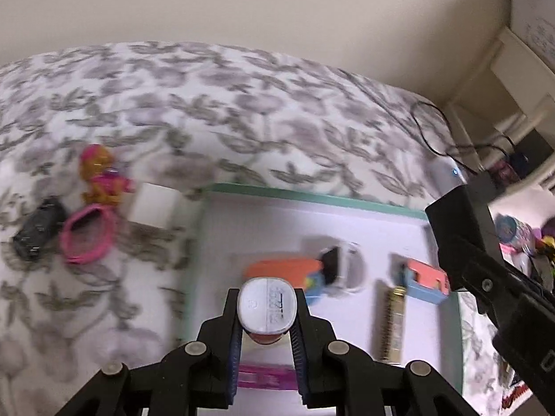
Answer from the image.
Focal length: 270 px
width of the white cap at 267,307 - 2.2 cm
